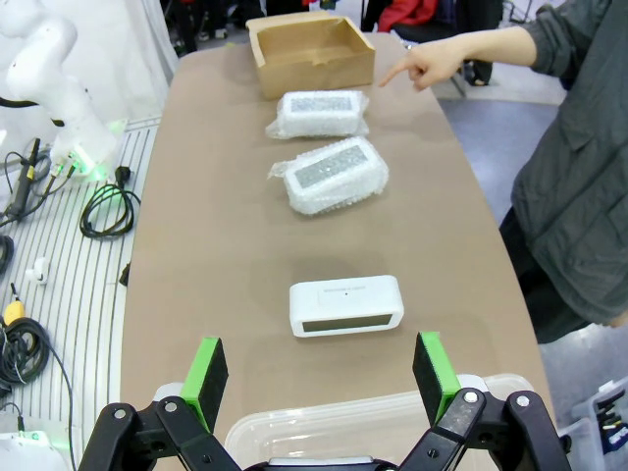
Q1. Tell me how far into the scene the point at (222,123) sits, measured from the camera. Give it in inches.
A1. 26.8 in

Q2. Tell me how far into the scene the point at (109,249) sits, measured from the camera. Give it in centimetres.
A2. 69.3 cm

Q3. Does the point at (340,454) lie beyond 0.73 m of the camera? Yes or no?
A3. No

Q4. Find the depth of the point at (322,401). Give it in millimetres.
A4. 417 mm

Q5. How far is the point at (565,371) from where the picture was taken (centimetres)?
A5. 121.5 cm

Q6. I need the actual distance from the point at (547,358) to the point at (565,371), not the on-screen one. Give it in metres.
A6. 0.120 m

